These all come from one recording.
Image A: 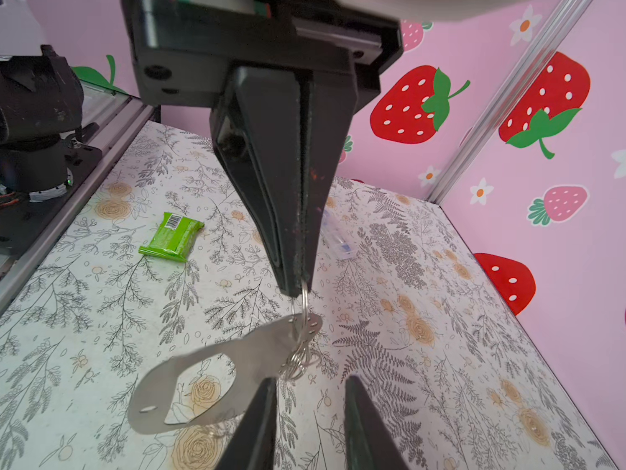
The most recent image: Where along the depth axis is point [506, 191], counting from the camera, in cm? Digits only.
62.9

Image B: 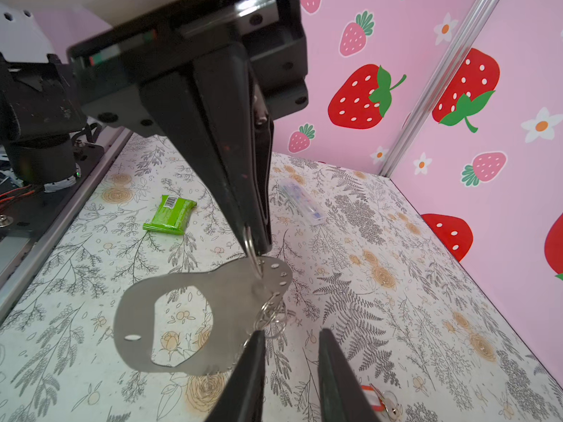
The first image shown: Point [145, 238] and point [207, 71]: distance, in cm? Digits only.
32.4

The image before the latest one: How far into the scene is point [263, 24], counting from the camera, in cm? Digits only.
8.8

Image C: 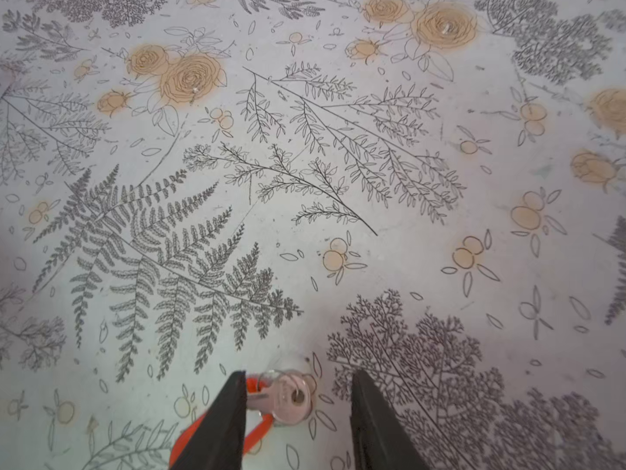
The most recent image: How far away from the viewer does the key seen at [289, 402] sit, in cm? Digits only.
12.7

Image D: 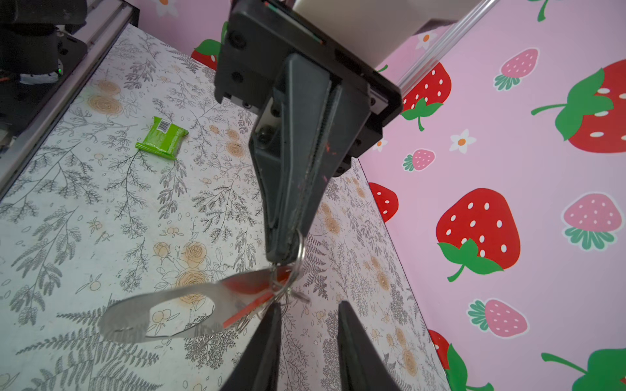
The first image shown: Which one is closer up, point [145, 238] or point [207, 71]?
point [207, 71]

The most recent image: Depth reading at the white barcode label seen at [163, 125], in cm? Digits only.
35.9

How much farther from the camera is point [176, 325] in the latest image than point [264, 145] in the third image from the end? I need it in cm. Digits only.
10.3

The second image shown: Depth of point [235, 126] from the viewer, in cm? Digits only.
9.8

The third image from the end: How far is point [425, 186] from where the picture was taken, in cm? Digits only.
67.6

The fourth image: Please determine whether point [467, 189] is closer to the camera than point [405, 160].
yes

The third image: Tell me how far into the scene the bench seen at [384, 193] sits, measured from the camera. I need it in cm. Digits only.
15.6

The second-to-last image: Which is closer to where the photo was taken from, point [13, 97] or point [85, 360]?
point [85, 360]

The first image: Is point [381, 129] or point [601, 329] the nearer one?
point [601, 329]

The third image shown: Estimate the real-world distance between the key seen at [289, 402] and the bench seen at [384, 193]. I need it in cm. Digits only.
10.3

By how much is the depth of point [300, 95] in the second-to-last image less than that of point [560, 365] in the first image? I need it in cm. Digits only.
29.9

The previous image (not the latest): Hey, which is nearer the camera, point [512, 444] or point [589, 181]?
point [512, 444]

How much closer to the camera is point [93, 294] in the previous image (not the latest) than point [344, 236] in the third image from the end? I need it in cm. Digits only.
32.6

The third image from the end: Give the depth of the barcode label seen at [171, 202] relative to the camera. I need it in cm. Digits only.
38.4

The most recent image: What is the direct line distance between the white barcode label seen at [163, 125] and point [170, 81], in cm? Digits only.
14.6

